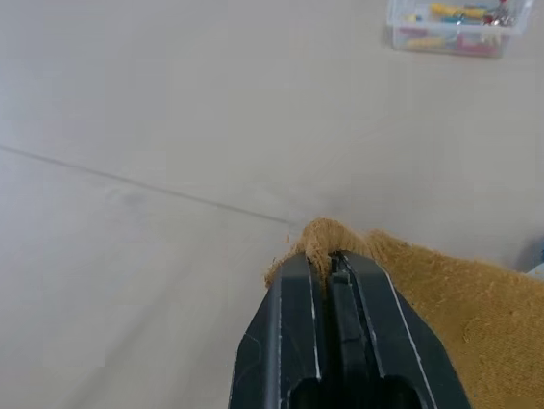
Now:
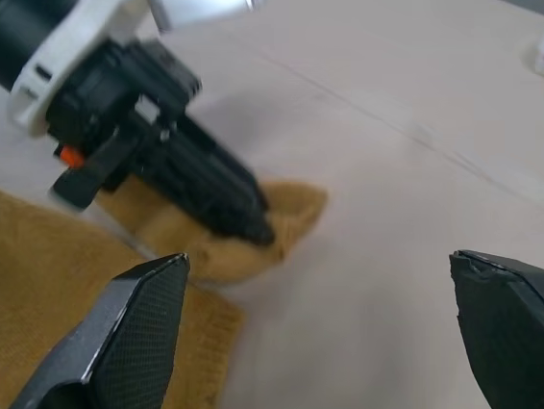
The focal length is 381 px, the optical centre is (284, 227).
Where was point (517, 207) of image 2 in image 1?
hidden
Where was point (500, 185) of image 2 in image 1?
hidden
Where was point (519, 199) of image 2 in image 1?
hidden
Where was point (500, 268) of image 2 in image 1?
on the gripper
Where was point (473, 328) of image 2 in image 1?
on the gripper
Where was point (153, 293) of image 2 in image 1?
on the gripper
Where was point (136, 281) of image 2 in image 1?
on the gripper
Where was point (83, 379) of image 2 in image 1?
on the gripper
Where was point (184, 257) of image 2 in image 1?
on the gripper
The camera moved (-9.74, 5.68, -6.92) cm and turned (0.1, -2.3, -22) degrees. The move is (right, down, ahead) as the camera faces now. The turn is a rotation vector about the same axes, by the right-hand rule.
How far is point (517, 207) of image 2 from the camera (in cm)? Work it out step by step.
Same point in image 1: hidden, so can't triangulate
Estimated depth ≈ 24.2 cm
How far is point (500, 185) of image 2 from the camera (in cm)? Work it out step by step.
Same point in image 1: hidden, so can't triangulate
Estimated depth ≈ 25.4 cm
